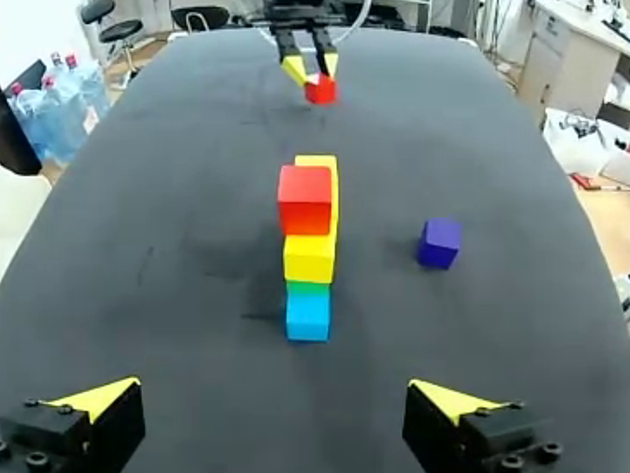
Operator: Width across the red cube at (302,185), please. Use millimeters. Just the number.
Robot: 28
